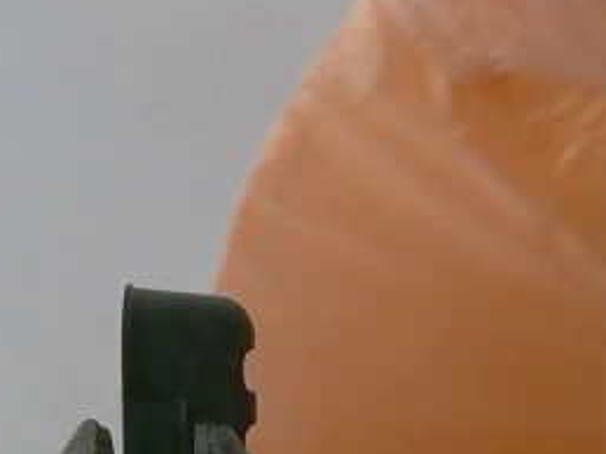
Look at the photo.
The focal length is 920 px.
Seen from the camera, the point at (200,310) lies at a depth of 19 centimetres.
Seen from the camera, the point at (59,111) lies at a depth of 54 centimetres.
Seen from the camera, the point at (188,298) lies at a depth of 19 centimetres.
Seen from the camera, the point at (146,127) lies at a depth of 56 centimetres.
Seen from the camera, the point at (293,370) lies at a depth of 38 centimetres.
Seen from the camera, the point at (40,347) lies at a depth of 67 centimetres.
